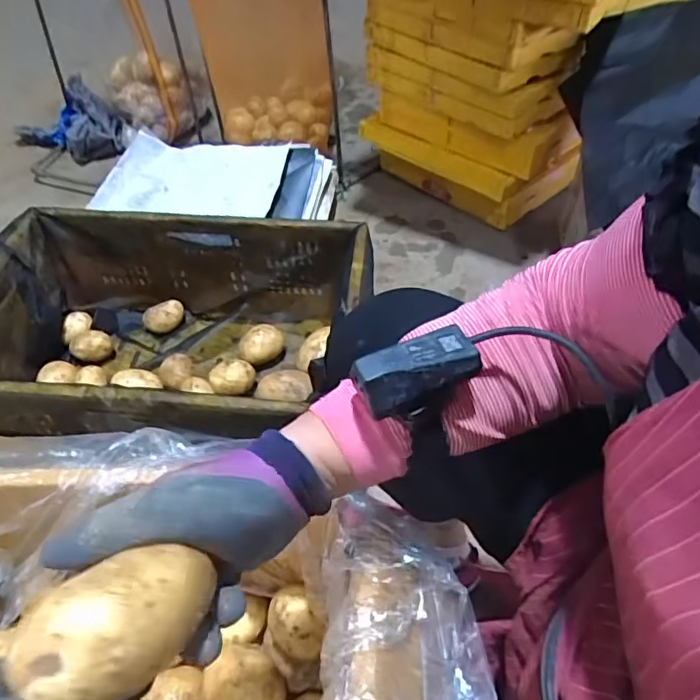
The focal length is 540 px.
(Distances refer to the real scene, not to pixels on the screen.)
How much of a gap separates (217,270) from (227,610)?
2.600 feet

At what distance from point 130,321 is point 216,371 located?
25.6 cm

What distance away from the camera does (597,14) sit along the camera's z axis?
0.89 metres

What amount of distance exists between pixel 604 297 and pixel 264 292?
0.80 meters

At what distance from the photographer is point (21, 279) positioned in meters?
0.90

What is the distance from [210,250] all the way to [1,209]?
747 mm

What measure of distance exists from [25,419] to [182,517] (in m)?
0.57

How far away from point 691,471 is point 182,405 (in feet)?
1.88

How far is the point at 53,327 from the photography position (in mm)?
978

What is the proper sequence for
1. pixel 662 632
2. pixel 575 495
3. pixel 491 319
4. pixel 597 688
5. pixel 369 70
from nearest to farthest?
pixel 662 632 → pixel 597 688 → pixel 491 319 → pixel 575 495 → pixel 369 70

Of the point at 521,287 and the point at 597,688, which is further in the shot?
the point at 521,287

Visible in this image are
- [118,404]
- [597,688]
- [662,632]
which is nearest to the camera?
[662,632]

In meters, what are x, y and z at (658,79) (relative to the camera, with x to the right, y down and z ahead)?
(0.514, -0.453, 0.908)

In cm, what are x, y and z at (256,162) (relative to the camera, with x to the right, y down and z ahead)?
(-22.1, -44.1, 125.8)

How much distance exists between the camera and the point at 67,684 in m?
0.22

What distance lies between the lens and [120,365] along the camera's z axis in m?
0.99

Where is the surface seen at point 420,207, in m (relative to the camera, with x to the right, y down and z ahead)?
(0.174, -0.356, 1.349)

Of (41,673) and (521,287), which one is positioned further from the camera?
(521,287)

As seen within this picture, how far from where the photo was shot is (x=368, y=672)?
35.5cm

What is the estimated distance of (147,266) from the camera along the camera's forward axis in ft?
3.34

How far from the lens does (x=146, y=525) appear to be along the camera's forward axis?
0.865 ft

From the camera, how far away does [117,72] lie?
151.7 centimetres

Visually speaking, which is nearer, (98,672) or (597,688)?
(98,672)
